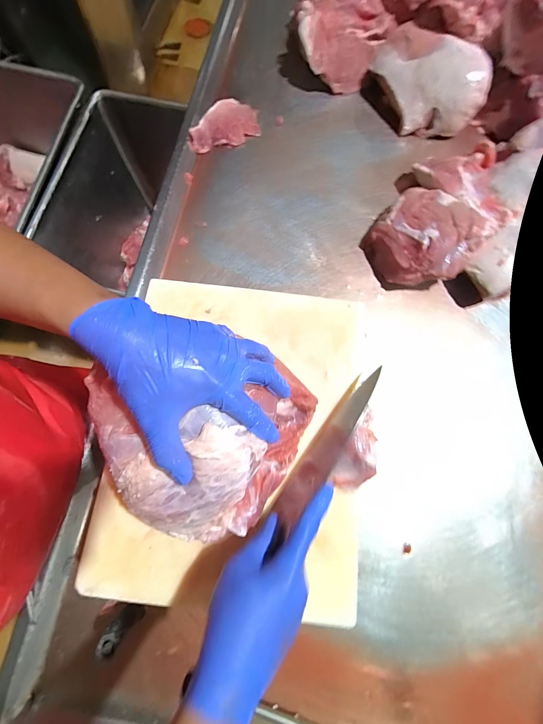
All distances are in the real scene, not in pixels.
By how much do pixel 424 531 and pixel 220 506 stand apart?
0.396 metres

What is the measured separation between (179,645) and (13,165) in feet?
5.182

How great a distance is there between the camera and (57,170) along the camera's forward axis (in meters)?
0.773

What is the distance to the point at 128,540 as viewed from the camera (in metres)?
0.317

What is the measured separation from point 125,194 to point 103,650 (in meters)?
1.261

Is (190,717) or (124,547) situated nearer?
(190,717)

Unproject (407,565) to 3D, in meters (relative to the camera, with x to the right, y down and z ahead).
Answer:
(0.211, 0.316, 0.444)

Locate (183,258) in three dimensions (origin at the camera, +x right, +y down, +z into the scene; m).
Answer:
(-0.171, -0.202, 0.559)

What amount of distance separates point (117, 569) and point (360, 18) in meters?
1.085

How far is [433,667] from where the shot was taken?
0.417 metres

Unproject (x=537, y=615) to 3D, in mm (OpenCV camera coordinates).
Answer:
(404, 386, 436)

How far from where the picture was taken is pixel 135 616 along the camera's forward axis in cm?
40.6

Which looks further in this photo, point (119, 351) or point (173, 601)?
point (173, 601)

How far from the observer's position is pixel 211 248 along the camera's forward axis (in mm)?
567

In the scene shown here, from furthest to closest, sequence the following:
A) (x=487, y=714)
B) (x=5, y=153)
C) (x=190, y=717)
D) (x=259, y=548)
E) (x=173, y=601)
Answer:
(x=5, y=153) > (x=487, y=714) > (x=173, y=601) > (x=259, y=548) > (x=190, y=717)

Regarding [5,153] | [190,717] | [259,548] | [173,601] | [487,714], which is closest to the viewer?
[190,717]

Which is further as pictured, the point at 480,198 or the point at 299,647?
the point at 480,198

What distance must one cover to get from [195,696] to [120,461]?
6.84 inches

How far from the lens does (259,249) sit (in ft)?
1.860

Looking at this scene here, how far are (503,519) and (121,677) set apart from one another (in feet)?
2.046

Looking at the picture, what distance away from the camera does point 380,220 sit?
553 millimetres

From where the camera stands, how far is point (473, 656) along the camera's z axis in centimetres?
42.9

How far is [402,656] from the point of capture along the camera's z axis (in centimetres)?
41.8
